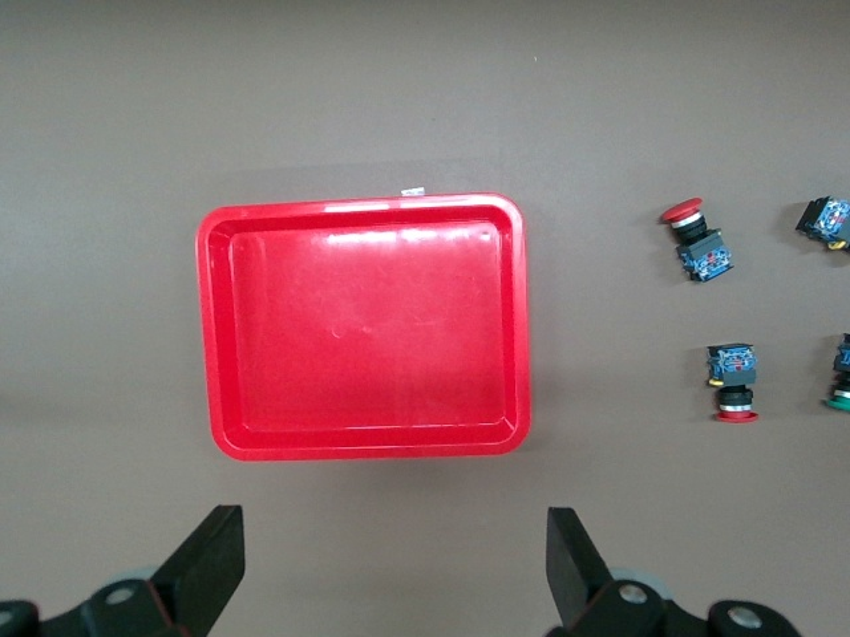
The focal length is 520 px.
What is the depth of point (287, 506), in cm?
56.8
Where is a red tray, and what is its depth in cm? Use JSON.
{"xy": [367, 321], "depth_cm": 54.3}
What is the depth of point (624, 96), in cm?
51.2
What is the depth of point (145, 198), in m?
0.543
